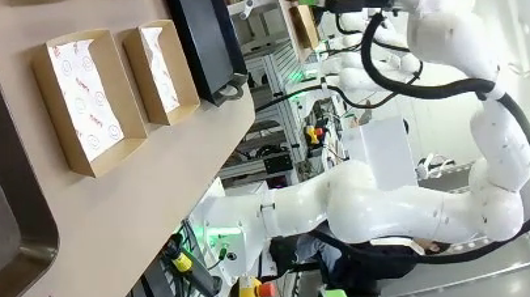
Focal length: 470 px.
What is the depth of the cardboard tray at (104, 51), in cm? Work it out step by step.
Actual size ≈ 15.5 cm
Opposite edges: (66, 35), (114, 165)
Size in pixels = sqrt((114 - 66)^2 + (165 - 35)^2) = 139 px
Distance = focal length * actual size / size in pixels = 470 * 15.5 / 139 = 52.4 cm
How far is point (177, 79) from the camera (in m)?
0.76
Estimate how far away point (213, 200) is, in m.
1.13
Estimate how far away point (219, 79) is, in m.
0.94
